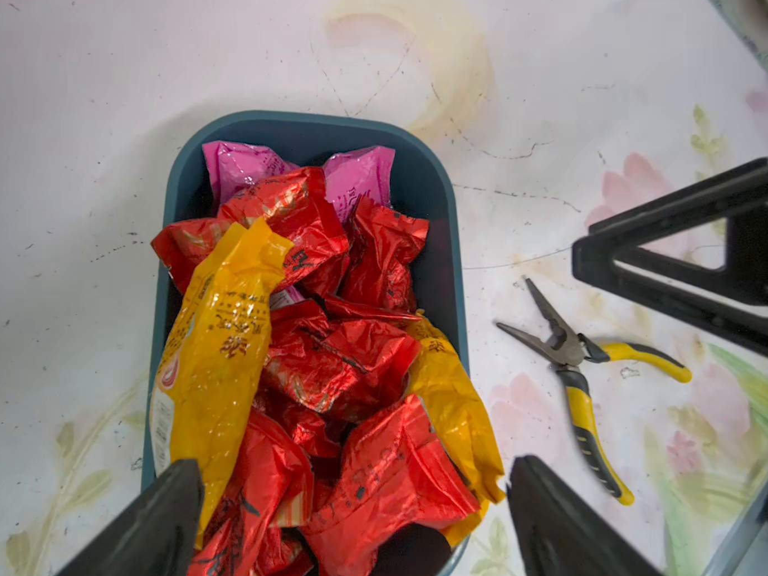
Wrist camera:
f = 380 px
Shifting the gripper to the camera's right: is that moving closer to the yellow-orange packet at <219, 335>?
no
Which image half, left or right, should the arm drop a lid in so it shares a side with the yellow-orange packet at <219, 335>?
left
